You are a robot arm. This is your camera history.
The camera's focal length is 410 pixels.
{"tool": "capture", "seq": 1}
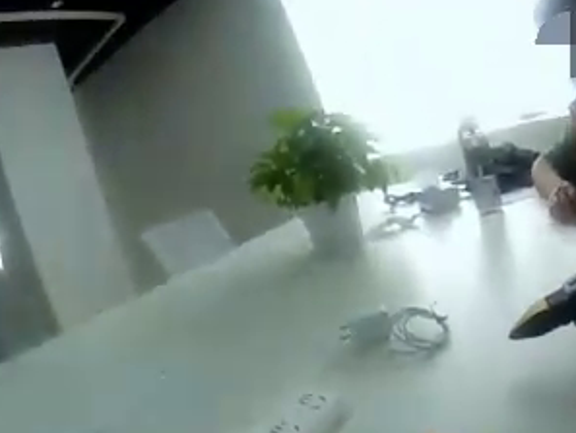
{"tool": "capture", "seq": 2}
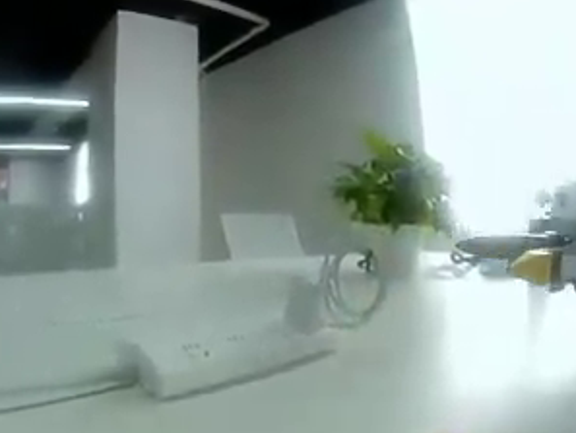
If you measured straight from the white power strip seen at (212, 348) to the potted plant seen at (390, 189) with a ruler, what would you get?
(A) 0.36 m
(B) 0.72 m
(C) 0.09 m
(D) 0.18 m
(B) 0.72 m
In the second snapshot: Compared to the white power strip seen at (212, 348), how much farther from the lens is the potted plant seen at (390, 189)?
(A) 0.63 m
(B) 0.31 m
(A) 0.63 m
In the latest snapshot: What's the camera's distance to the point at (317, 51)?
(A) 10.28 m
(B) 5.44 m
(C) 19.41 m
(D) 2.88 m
(D) 2.88 m
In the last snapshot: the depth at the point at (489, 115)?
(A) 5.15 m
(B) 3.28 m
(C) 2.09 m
(C) 2.09 m
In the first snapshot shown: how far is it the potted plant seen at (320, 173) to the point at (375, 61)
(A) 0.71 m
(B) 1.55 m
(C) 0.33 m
(B) 1.55 m
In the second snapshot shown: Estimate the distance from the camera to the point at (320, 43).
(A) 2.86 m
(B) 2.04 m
(A) 2.86 m
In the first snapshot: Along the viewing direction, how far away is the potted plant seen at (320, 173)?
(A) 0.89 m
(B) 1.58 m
(A) 0.89 m
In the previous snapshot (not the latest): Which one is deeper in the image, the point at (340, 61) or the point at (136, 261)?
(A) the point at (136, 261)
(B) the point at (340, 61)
(A) the point at (136, 261)
